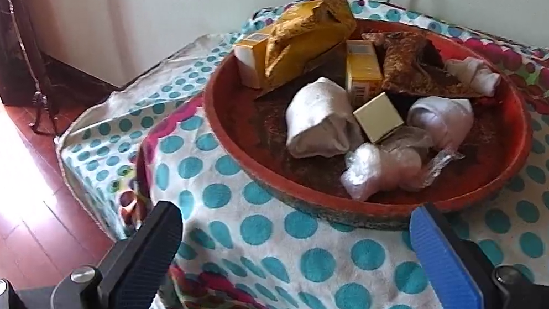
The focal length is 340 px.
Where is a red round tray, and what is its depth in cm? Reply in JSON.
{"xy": [250, 128], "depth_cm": 32.8}
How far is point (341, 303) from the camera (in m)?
0.19
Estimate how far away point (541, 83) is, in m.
0.38
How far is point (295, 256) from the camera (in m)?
0.22
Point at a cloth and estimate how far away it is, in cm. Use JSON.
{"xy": [320, 120], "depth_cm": 26.7}
